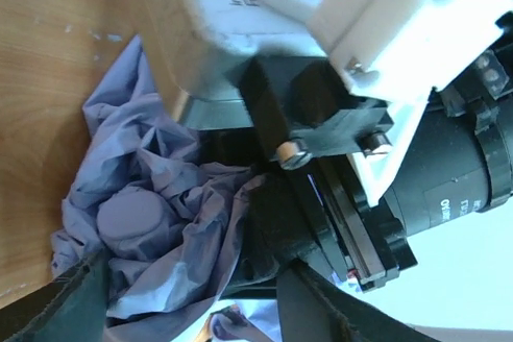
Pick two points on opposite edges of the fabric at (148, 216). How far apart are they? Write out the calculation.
Real span ≈ 5.9 cm
Opposite edges: (69, 192), (240, 244)
Span in the image = sqrt((240 - 69)^2 + (244 - 192)^2) = 179 px
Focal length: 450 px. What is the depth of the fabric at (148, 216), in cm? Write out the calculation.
Depth = focal length * real span / span in the image = 450 * 5.9 / 179 = 14.8 cm
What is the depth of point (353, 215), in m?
0.121
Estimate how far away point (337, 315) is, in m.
0.093
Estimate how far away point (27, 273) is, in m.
0.163
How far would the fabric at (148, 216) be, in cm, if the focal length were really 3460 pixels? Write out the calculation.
Depth = focal length * real span / span in the image = 3460 * 5.9 / 179 = 114.0 cm
